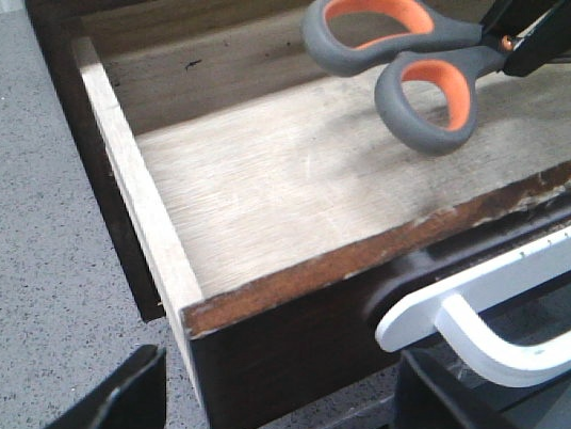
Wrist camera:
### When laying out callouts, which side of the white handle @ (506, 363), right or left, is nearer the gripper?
Left.

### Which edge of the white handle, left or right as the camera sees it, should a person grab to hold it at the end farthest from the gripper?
Right.

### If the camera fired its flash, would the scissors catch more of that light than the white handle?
No.

